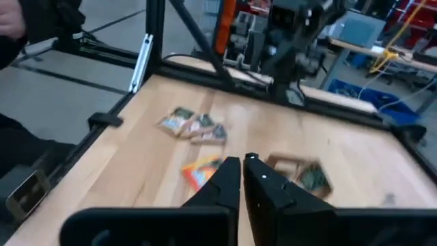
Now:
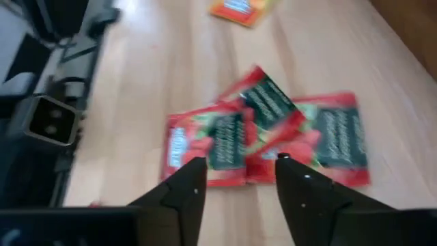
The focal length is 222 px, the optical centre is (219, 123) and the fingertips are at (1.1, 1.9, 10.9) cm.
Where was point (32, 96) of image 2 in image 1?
[29, 168]
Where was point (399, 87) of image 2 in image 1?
out of view
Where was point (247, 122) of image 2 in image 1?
out of view
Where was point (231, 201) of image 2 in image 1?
out of view
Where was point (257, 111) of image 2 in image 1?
out of view
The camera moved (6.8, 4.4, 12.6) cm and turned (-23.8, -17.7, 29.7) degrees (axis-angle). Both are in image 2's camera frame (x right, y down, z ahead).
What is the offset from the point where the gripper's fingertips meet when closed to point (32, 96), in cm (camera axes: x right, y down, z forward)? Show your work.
In image 1: (29, 168)
Lens distortion: small
Without the rotation = (29, 168) rotated by (23.8, 17.7, -29.7) degrees = (145, 133)
Shift in x = 145 - 32 = 113 px
Pixels from centre = 145 - 219 = -74 px
Depth = (focal length · move right - pixels from centre · move ahead) / shift = (222 · 6.8 - (-74) · 12.6) / 113 = (1509.6 - (-932.4)) / 113 = 2442 / 113 = 21.6 cm
Right of the camera ≈ -18.5 cm
Down from the camera ≈ -2.8 cm
Offset = (right, down, depth) - fingertips = (-18.5, -2.8, 21.6) - (1.1, 1.9, 10.9) = (-19.6, -4.7, 10.7) cm
Is that point where the fingertips would close? no
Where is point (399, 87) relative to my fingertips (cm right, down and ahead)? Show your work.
In image 1: out of view, so can't triangulate
Depth by eye ≈ 14.8 cm
Right of the camera ≈ 12.2 cm
Down from the camera ≈ -2.4 cm
Offset = (right, down, depth) - fingertips = (12.2, -2.4, 14.8) - (1.1, 1.9, 10.9) = (11.1, -4.3, 3.9) cm
Is that point where the fingertips would close? no
